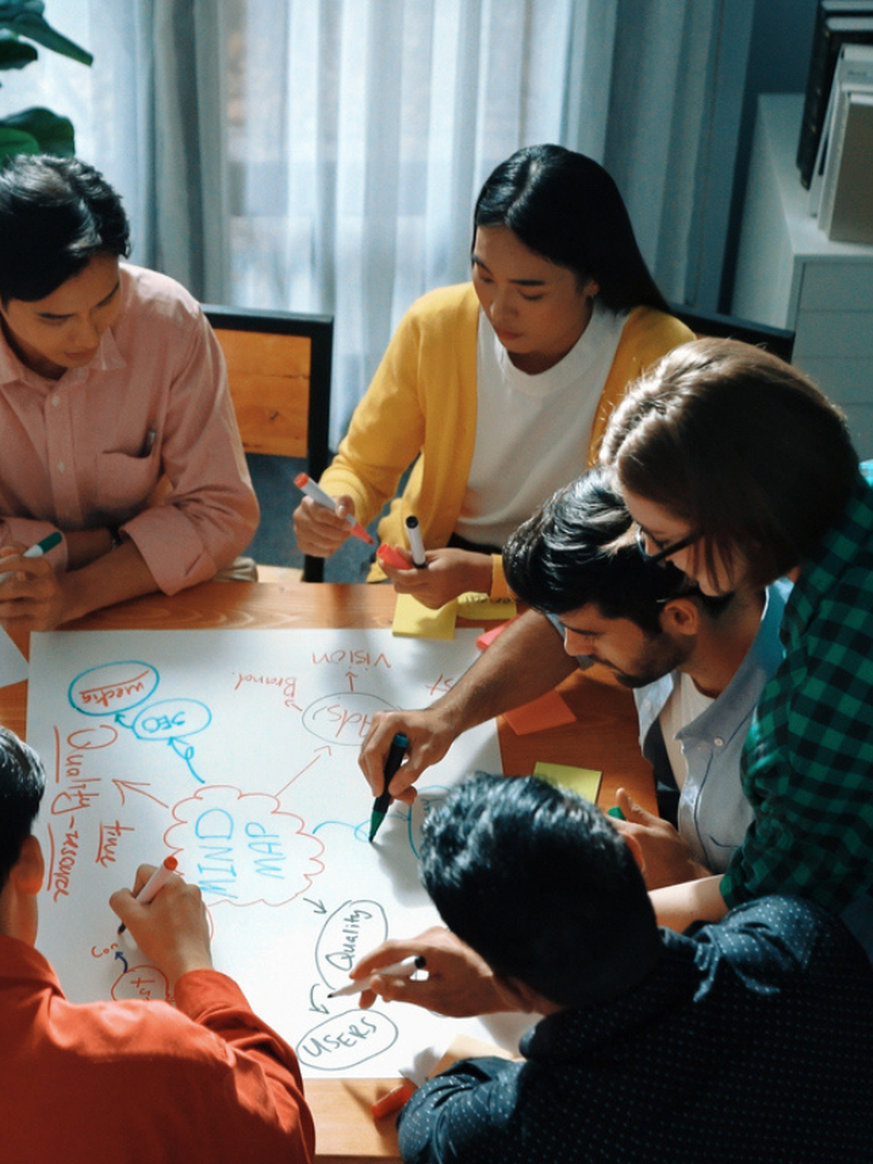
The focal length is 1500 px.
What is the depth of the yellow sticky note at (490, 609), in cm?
185.9
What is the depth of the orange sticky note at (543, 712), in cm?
170.3
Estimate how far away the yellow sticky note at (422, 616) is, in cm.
182.9
